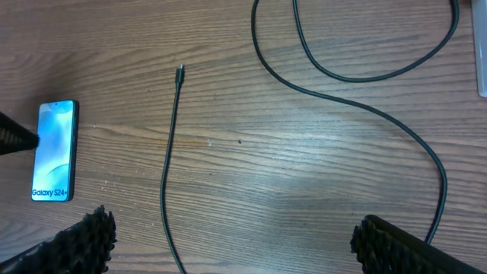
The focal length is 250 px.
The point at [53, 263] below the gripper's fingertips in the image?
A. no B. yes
B.

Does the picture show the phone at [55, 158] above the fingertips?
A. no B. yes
B.

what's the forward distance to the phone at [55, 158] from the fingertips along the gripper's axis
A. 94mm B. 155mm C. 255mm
C.

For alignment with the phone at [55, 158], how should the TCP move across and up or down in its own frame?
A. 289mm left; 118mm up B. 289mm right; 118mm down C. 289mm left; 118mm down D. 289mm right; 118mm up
C.

